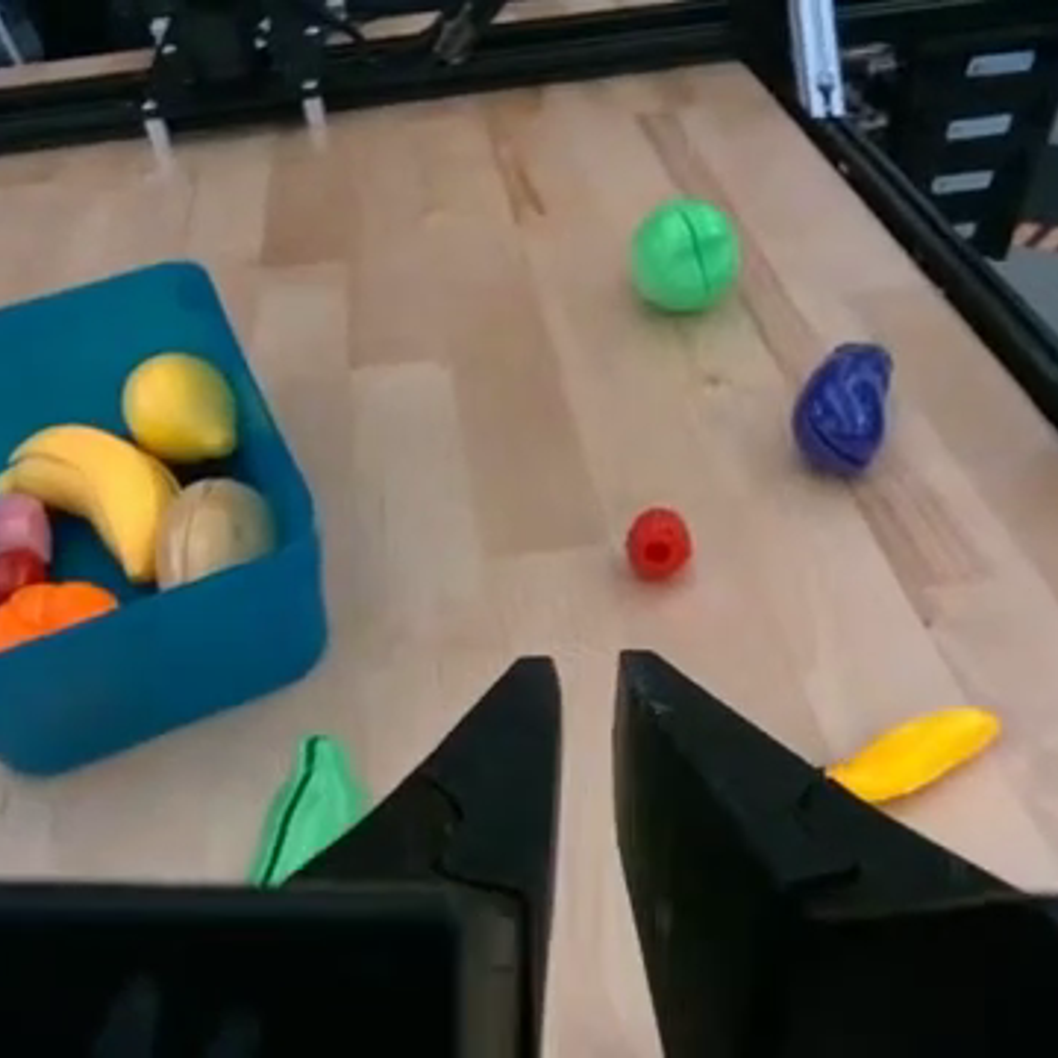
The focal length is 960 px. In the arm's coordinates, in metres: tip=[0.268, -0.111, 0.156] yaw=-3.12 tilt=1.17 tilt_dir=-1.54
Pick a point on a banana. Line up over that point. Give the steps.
Banana: at (92, 489)
Where the gripper would land: below the image
Gap right in the image ≈ -0.155 m
Gap up in the image ≈ 0.198 m
Image right, in the arm's axes = (cos(yaw), sin(yaw)) = (cos(-3.12), sin(-3.12)) = (-1.000, -0.022)
Image up, in the arm's axes = (-sin(yaw), cos(yaw)) = (0.022, -1.000)
Move = gap right × image right + gap up × image up = -0.155 × (-1.000, -0.022) + 0.198 × (0.022, -1.000) = (0.159, -0.195) m
Target = tip + move = (0.268, -0.111) + (0.159, -0.195) = (0.427, -0.306) m
Distance to move = √(0.159² + (-0.195)²) = 0.252 m
Lined up already (within 0.02 m)? 0.252 ≥ 0.02, so no
